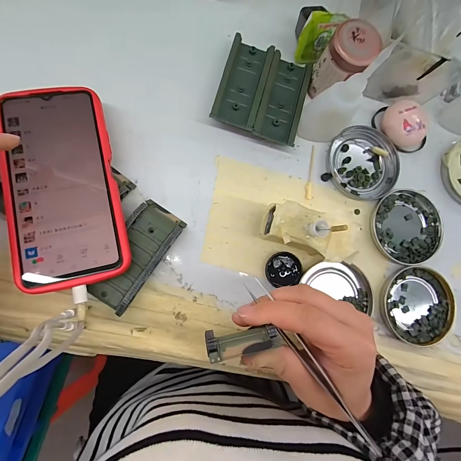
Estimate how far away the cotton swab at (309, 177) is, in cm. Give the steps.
Opposite edges: (312, 146), (309, 200)
Real size ≈ 5.6 cm
Size in pixels = √((312 - 309)² + (200 - 146)²) = 54 px
Focal length ≈ 270 px
Depth = focal length × real size / size in pixels = 270 × 5.6 / 54 = 28.0 cm
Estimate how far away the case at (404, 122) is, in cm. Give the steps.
Opposite edges: (404, 99), (404, 150)
Real size ≈ 5.4 cm
Size in pixels = 150 - 99 = 51 px
Depth = focal length × real size / size in pixels = 270 × 5.4 / 51 = 28.6 cm
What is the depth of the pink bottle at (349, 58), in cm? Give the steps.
Opposite edges: (372, 24), (309, 96)
Real size ≈ 9.3 cm
Size in pixels = √((372 - 309)² + (96 - 24)²) = 96 px
Depth = focal length × real size / size in pixels = 270 × 9.3 / 96 = 26.2 cm
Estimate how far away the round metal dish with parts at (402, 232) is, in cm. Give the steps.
Opposite edges: (407, 189), (407, 266)
Real size ≈ 8.1 cm
Size in pixels = 266 - 189 = 77 px
Depth = focal length × real size / size in pixels = 270 × 8.1 / 77 = 28.4 cm
